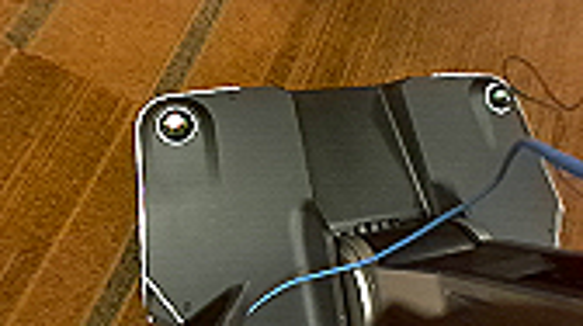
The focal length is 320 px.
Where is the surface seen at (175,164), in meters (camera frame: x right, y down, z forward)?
(-0.158, 0.002, 0.428)

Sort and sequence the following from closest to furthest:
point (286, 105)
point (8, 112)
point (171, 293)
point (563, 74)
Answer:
point (171, 293) < point (286, 105) < point (8, 112) < point (563, 74)

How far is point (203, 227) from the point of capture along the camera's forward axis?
41.4 centimetres

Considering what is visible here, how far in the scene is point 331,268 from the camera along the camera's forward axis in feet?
1.292

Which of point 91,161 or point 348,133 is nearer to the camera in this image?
point 348,133

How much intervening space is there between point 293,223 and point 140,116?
25.6 cm

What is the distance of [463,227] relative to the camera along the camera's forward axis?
0.390 metres

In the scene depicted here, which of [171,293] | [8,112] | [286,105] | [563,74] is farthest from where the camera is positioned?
[563,74]

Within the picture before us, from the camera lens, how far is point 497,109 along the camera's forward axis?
552mm

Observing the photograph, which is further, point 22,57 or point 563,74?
point 563,74

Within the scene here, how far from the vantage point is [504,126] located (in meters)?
0.548

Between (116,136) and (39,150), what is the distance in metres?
0.149

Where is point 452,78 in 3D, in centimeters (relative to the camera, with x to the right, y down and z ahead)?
(28.0, -14.8, 54.5)

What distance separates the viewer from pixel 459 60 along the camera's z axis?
89.3 centimetres

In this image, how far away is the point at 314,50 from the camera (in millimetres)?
843

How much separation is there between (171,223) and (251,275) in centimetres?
12.4

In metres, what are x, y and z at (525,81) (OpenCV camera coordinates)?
(0.714, -0.249, 0.957)

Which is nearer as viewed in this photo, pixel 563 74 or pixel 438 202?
pixel 438 202

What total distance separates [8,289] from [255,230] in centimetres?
45.9

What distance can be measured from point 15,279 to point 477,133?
0.848m

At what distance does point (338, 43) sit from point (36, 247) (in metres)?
0.842

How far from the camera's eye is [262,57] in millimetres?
730

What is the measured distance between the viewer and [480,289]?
8.70 inches
